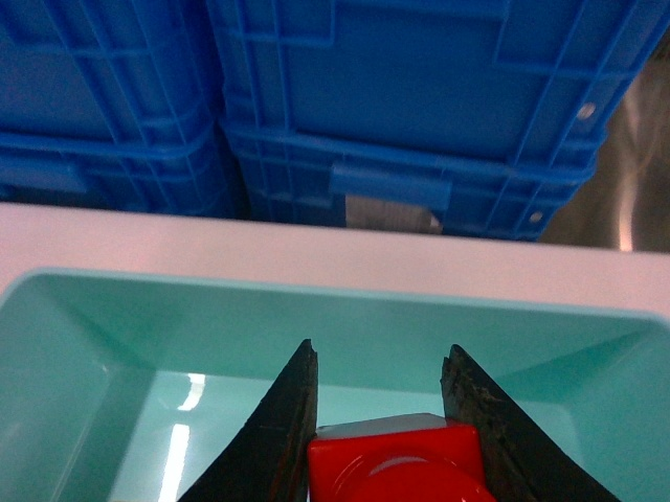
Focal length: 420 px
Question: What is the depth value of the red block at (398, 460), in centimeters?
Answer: 7.0

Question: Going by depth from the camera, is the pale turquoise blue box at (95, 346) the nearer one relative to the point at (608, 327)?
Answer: No.

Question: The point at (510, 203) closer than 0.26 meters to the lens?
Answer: No.

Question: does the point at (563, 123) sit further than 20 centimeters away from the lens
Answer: Yes.

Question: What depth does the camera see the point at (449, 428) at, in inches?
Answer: 3.1

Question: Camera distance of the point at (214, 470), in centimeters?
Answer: 6.3

